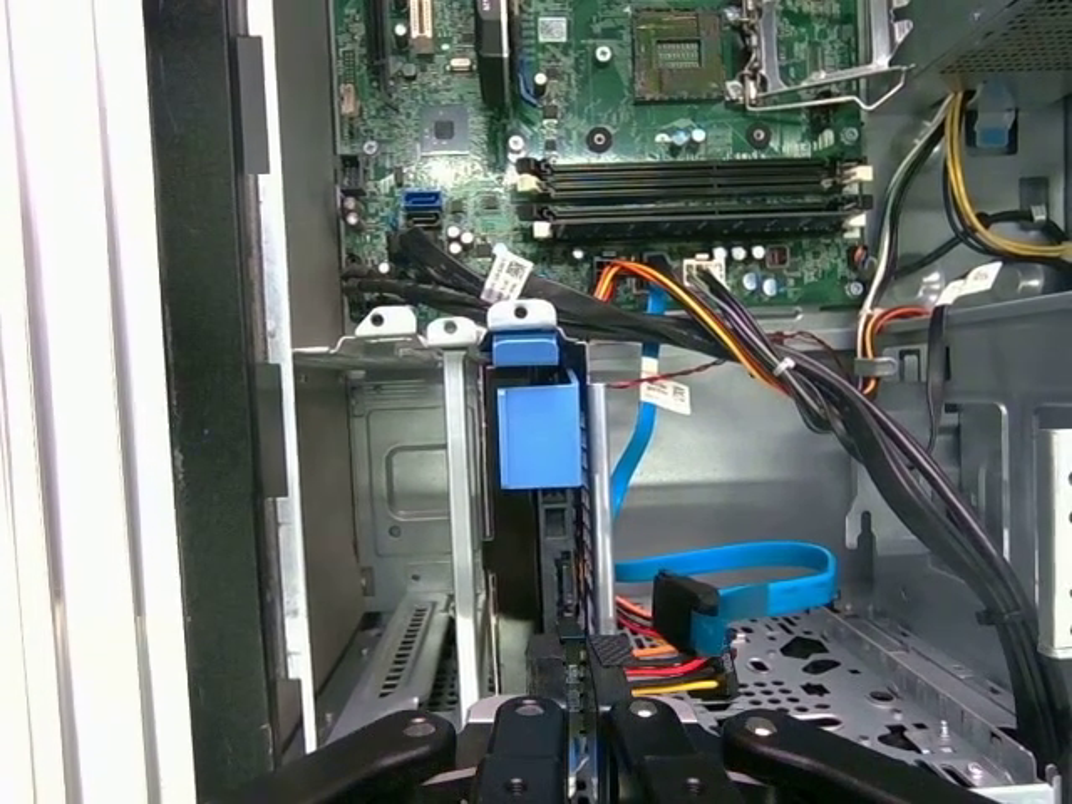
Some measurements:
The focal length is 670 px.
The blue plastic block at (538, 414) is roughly 0.8 in across.
